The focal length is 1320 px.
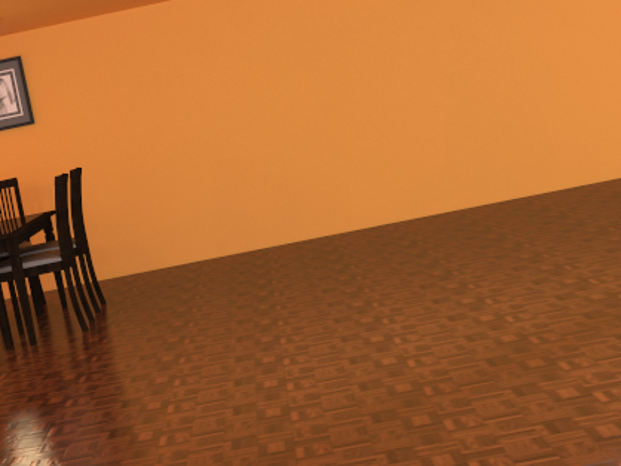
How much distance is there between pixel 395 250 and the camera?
24.3 feet

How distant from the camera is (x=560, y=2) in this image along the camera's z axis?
8.62 m

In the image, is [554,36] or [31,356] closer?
[31,356]

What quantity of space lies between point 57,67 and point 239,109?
1.23 m

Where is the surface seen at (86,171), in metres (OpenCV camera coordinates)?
(-1.47, -0.41, 8.58)

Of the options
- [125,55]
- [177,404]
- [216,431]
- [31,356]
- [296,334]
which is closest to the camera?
[216,431]

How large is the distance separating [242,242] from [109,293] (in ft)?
3.66

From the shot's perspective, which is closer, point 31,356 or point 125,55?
point 31,356

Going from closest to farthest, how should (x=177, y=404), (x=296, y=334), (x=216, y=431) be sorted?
(x=216, y=431) → (x=177, y=404) → (x=296, y=334)

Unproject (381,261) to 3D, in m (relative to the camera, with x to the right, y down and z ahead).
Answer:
(0.37, 0.15, 7.07)

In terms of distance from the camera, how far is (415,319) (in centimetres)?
533

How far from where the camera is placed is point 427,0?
857 cm

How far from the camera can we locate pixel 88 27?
27.8ft

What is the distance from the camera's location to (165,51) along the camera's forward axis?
852 centimetres

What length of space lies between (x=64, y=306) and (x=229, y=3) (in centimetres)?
231

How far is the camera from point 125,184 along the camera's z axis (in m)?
8.60

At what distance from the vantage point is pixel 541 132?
8.70 metres

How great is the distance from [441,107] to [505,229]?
4.90 feet

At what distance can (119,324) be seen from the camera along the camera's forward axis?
6.65 metres

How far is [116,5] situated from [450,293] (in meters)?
3.30

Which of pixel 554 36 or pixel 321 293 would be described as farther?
pixel 554 36

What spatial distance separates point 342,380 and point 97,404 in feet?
3.16

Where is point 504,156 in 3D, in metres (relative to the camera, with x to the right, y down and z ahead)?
(1.24, -0.50, 8.70)
